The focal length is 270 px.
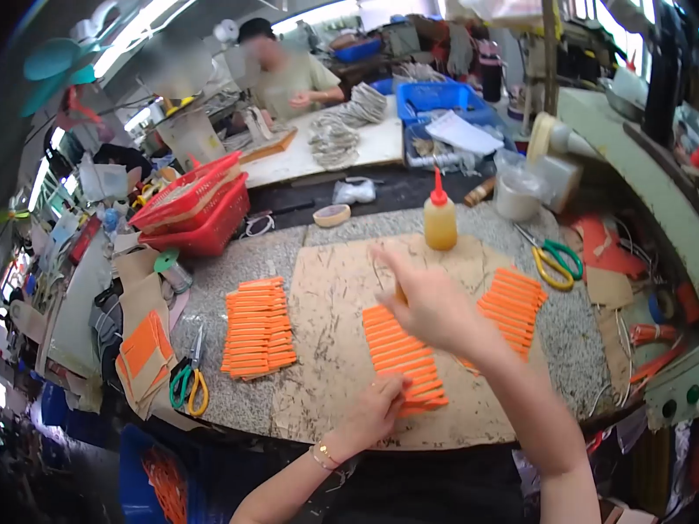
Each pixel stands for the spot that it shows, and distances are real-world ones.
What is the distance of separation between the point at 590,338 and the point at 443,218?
35.8 centimetres

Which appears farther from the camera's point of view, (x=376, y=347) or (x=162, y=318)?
(x=162, y=318)

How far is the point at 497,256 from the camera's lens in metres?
0.462

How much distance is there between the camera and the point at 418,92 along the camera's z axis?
121.3cm

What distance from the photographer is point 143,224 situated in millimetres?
648

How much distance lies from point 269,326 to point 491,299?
411 millimetres

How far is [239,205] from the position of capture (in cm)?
74.3

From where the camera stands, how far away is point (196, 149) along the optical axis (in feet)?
3.121

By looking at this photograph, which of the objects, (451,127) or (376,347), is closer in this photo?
(376,347)

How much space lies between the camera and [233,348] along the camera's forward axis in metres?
0.484

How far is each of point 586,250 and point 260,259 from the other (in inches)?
29.61

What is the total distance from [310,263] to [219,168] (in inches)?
14.44

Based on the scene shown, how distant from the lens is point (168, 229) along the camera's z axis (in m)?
0.631

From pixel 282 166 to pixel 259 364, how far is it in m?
0.607

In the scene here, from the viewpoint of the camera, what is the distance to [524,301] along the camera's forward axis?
0.387m

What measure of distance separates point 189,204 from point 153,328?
34.5 centimetres

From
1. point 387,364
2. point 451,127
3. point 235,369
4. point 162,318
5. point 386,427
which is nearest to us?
point 386,427

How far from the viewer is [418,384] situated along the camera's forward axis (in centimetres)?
37.0

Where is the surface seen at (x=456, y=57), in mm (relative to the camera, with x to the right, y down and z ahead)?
(935, -1852, 1755)

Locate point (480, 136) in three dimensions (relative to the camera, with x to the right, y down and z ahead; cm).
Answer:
(38.4, -37.7, 66.8)

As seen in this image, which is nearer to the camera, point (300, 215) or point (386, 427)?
point (386, 427)

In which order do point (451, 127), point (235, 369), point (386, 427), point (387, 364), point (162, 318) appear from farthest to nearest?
point (451, 127) > point (162, 318) > point (235, 369) > point (387, 364) > point (386, 427)

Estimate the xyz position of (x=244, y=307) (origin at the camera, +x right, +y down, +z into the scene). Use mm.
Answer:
(-218, 94, 523)
